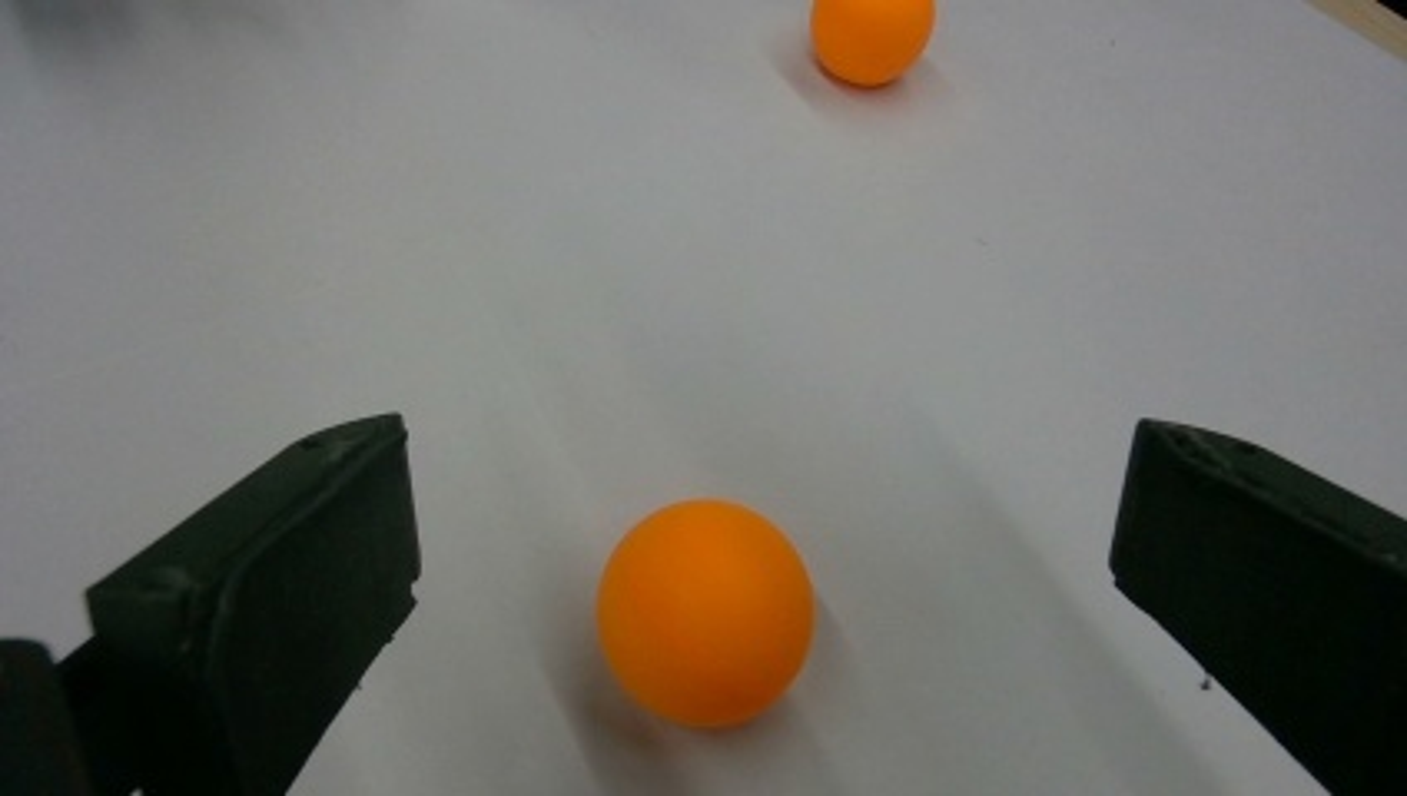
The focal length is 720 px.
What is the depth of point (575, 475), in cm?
16.4
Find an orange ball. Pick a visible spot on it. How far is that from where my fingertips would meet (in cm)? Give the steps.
Where the fingertips would meet: at (759, 439), depth ≈ 11.2 cm
Orange ball: at (705, 605), depth ≈ 11.8 cm
Forward = object depth - fingertip depth = 11.8 - 11.2 = 0.6 cm
Right of the fingertips ≈ -0.8 cm
Down from the fingertips ≈ 2.7 cm
Straight-line distance = sqrt(forward^2 + right^2 + down^2) = sqrt(0.6^2 + (-0.8)^2 + 2.7^2) = 2.9 cm
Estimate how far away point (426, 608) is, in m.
0.145
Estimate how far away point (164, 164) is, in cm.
19.6
